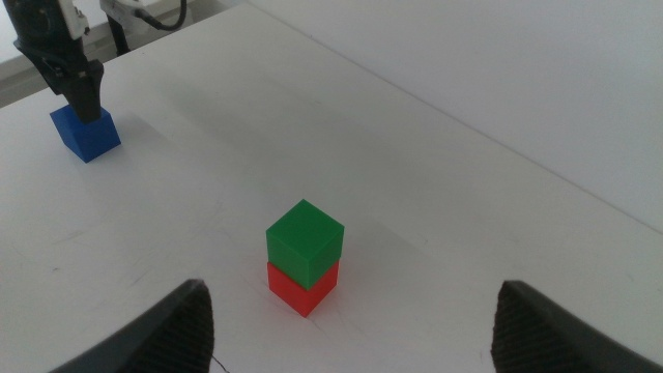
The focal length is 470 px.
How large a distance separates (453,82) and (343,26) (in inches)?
8.23

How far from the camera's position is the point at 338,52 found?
786 millimetres

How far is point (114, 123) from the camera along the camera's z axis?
0.586 m

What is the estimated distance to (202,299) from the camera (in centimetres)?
10.5

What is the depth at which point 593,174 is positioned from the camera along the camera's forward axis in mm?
598

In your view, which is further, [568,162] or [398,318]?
[568,162]

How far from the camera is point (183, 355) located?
0.096 metres

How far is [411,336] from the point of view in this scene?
1.510ft

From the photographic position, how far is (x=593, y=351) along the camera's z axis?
83 mm

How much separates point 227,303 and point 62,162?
0.292m

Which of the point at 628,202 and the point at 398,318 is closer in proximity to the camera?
the point at 398,318

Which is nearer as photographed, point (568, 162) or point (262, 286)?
point (262, 286)

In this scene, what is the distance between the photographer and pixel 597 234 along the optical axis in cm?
56.5

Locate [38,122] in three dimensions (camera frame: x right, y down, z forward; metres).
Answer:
(-0.387, -0.083, 0.622)

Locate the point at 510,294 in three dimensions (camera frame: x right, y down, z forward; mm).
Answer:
(42, 26, 110)

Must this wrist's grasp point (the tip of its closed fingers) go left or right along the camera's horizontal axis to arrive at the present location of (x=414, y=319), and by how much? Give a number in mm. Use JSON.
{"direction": "right", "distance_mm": 77}

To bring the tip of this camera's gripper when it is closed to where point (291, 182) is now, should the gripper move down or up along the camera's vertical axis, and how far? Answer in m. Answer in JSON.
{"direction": "up", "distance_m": 0.035}

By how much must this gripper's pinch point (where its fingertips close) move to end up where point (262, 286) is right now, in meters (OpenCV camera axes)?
(-0.078, 0.073, 0.367)

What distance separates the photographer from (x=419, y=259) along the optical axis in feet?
1.709

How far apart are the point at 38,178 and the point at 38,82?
27.6cm

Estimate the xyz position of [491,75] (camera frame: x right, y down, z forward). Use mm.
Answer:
(210, -145, 618)

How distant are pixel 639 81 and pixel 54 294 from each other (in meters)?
0.646

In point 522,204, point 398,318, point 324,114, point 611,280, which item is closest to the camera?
point 398,318

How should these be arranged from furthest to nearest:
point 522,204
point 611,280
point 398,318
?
1. point 522,204
2. point 611,280
3. point 398,318

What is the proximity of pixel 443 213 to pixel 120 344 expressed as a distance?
20.18 inches

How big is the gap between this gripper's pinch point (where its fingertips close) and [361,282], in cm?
38.4

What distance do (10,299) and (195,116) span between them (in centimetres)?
30.5
